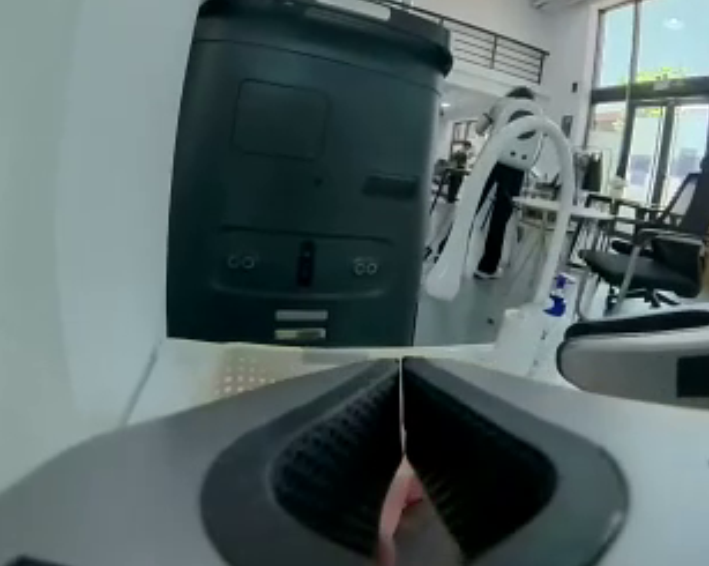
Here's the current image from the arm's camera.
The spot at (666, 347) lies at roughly 127 mm from the camera.
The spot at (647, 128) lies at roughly 3678 mm from the camera.
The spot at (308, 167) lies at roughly 572 mm from the camera.
